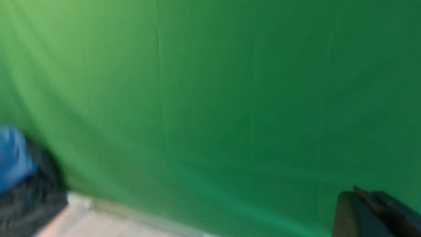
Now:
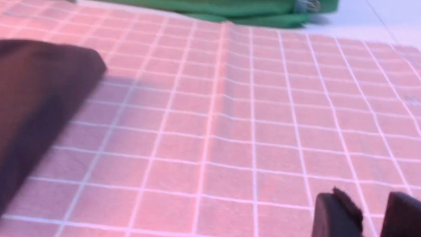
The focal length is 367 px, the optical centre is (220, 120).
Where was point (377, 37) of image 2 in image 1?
out of view
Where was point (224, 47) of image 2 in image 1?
out of view
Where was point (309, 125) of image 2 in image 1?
out of view
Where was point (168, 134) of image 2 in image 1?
out of view
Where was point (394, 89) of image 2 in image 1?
out of view
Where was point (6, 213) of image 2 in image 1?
out of view
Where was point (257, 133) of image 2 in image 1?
out of view
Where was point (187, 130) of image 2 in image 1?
out of view
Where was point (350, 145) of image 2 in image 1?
out of view
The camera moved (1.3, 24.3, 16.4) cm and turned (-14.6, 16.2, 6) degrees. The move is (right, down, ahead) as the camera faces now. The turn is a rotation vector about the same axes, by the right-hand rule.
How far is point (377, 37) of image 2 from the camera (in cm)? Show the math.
Same point in image 1: out of view, so can't triangulate
Estimated depth ≈ 63.2 cm
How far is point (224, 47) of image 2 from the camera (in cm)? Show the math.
Same point in image 1: out of view, so can't triangulate
Estimated depth ≈ 54.2 cm
